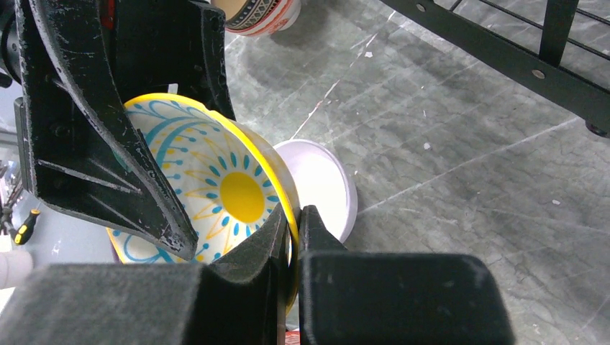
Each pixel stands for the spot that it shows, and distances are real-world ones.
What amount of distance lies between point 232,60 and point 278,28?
0.104 m

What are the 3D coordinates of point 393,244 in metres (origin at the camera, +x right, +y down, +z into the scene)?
(0.072, 0.064, 0.271)

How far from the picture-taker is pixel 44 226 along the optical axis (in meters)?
0.664

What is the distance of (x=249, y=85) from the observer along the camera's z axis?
39.4 centimetres

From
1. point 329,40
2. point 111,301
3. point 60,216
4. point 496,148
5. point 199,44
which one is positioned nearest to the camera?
point 111,301

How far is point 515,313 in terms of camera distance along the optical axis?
21.9 centimetres

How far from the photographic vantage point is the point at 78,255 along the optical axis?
22.31 inches

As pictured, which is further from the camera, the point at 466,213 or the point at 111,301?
the point at 466,213

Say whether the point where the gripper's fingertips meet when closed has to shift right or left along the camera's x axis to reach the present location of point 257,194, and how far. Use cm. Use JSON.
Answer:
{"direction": "left", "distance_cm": 2.5}

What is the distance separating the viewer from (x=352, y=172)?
0.302 meters

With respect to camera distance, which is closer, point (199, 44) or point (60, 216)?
point (199, 44)

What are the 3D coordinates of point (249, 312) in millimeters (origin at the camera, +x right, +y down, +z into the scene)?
(-10, 23, 51)

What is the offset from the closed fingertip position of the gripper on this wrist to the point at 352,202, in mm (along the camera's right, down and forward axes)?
(39, 6, 102)

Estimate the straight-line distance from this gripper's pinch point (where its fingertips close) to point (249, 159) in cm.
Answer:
4.4

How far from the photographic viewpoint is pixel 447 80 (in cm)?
26.7

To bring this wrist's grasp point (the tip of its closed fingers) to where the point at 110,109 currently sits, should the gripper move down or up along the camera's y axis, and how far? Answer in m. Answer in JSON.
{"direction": "up", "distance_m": 0.044}

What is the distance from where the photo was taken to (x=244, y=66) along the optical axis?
15.88 inches

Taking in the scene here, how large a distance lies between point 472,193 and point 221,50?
0.210m

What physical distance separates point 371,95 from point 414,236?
0.138 meters

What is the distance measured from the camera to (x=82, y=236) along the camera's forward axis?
0.570 metres

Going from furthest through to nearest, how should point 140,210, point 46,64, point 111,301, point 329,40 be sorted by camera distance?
1. point 329,40
2. point 140,210
3. point 46,64
4. point 111,301

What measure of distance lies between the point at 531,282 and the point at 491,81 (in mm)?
153

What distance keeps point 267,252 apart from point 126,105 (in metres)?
0.101

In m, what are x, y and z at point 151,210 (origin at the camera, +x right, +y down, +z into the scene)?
(-0.073, 0.018, 0.143)

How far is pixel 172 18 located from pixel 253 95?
0.728 feet

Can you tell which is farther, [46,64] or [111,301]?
[46,64]

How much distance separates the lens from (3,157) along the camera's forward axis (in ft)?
2.146
